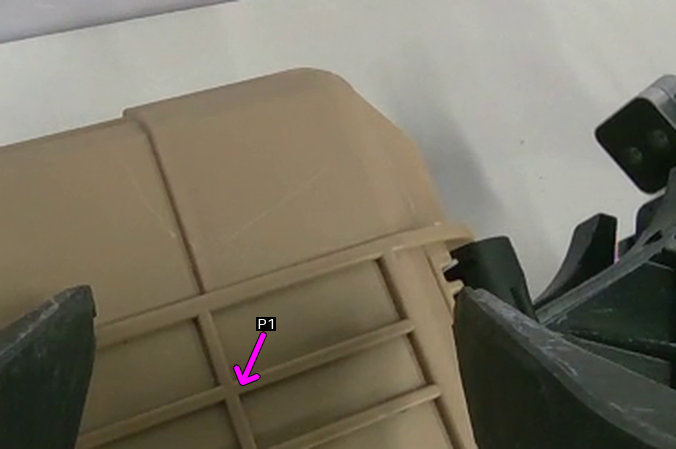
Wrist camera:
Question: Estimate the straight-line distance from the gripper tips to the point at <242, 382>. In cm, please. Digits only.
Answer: 2.0

